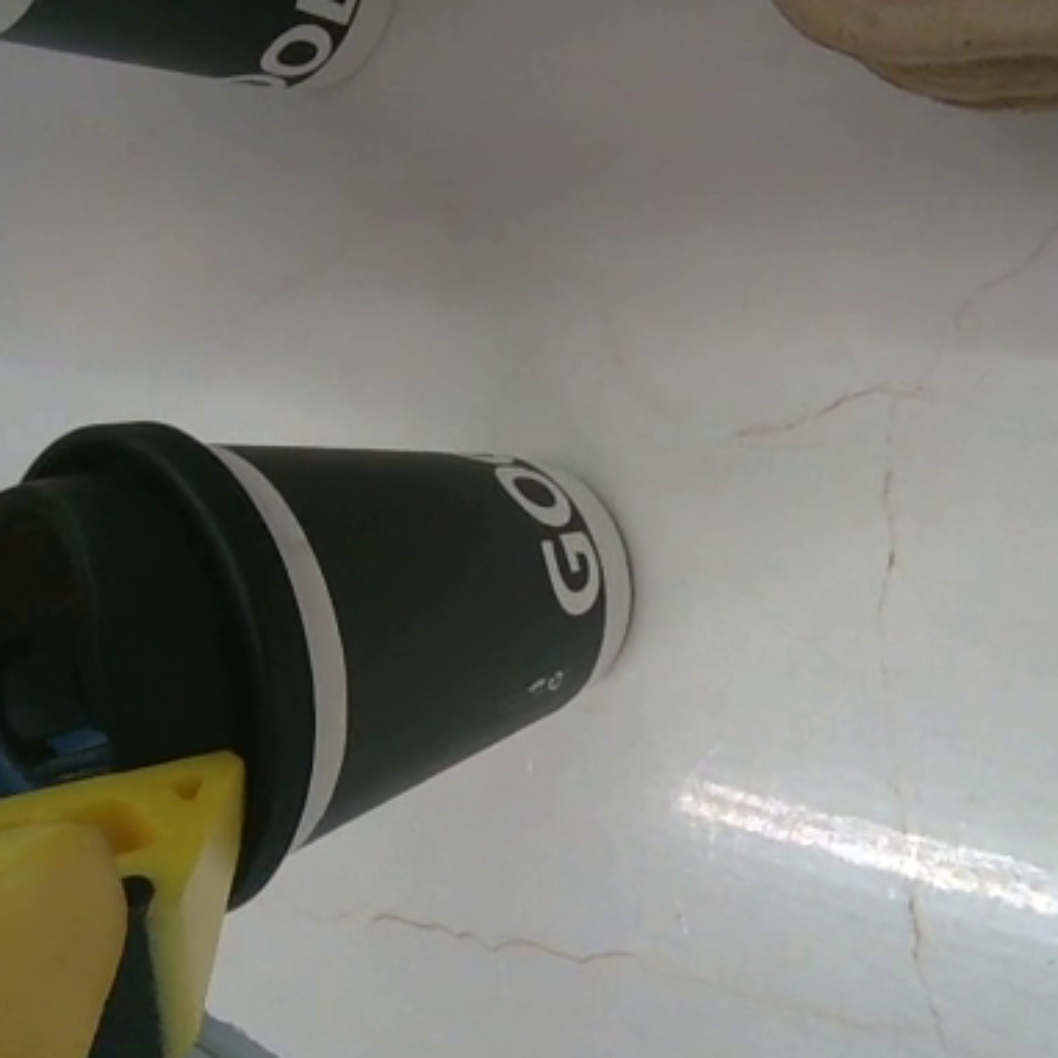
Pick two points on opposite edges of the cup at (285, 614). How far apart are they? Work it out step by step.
Physical size ≈ 7.3 cm
Edges: (261, 884), (301, 451)
Apparent size = √((301 - 261)² + (884 - 451)²) = 435 px
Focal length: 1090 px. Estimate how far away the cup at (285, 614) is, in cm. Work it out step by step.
Distance from the camera = focal length · physical size / apparent size = 1090 · 7.3 / 435 = 18.3 cm
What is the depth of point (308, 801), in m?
0.169
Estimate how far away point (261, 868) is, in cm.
16.2
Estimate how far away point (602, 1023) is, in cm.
27.6
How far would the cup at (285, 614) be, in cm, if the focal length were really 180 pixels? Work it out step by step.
Distance from the camera = focal length · physical size / apparent size = 180 · 7.3 / 435 = 3.0 cm
